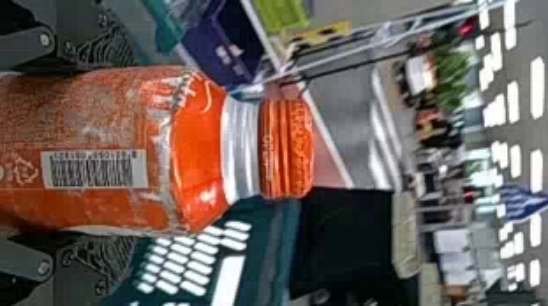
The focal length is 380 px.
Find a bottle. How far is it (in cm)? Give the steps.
Pixel: (120, 152)
Edges: (133, 69), (133, 234)
Apparent span = 234 - 69 = 165 px
True span: about 6.1 cm
Depth = focal length * true span / apparent span = 380 * 6.1 / 165 = 14.0 cm
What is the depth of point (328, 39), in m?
2.199
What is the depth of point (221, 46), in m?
1.707
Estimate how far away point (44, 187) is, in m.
0.135
